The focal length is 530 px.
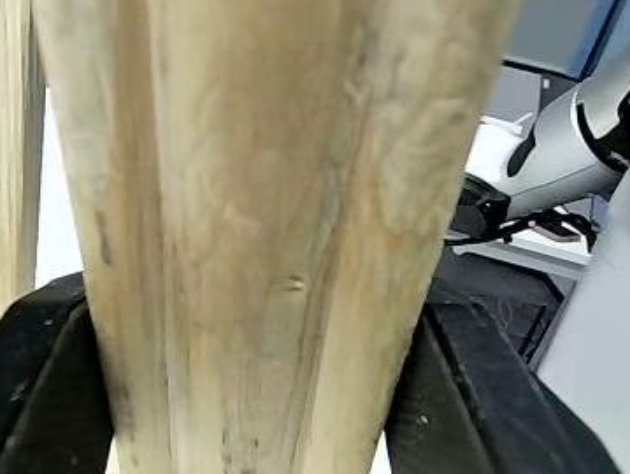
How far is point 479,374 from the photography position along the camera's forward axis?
6.4 centimetres

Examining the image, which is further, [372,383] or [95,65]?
[372,383]

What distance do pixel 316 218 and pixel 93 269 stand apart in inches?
1.12

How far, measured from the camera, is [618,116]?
1.073 ft

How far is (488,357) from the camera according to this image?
68 millimetres

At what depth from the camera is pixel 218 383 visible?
0.230 feet

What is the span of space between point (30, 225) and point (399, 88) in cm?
23.1

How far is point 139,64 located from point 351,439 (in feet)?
0.20

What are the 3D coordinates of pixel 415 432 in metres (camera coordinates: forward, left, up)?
(0.075, -0.013, -0.027)

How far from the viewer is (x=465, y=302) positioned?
0.08m

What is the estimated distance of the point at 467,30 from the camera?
50 millimetres

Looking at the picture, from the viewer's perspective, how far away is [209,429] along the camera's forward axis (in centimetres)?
7.5

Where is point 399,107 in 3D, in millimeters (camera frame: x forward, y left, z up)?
(53, -8, 13)

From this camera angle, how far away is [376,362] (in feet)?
0.23

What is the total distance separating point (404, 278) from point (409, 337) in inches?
0.47

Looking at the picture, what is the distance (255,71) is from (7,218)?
221 millimetres

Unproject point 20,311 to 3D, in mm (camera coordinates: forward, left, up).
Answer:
(70, 41, -10)

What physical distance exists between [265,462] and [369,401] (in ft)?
0.06

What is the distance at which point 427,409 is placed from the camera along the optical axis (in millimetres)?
70

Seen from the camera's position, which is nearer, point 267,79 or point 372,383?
point 267,79
